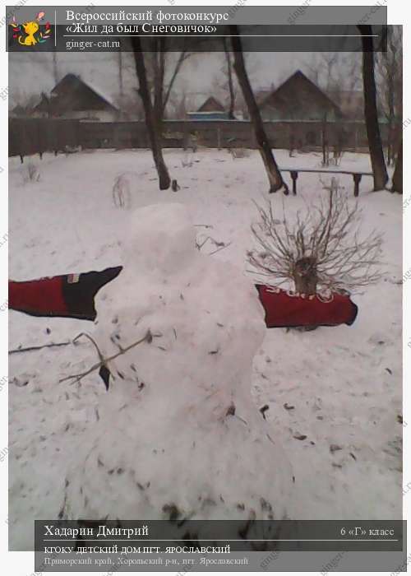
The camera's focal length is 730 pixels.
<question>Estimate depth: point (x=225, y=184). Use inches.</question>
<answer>~135.4 inches</answer>
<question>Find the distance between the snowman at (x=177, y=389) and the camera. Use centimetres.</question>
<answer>~263.1 centimetres</answer>
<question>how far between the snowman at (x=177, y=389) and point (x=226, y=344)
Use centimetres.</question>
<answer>~24.3 centimetres</answer>
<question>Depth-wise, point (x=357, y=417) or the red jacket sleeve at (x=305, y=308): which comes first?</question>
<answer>the red jacket sleeve at (x=305, y=308)</answer>
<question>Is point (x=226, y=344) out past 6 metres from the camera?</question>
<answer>no</answer>
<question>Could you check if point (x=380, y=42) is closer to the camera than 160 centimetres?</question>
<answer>no</answer>
